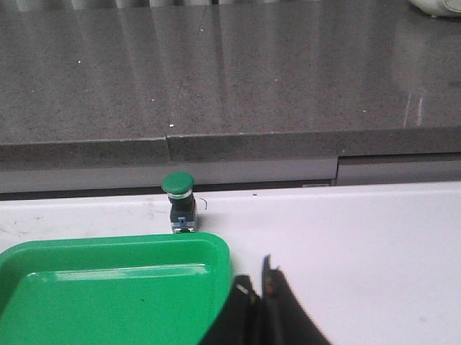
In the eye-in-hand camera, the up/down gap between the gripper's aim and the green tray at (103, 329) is 20.4cm down.
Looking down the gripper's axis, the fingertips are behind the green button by 35.7cm.
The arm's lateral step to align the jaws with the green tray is 15.3cm left.
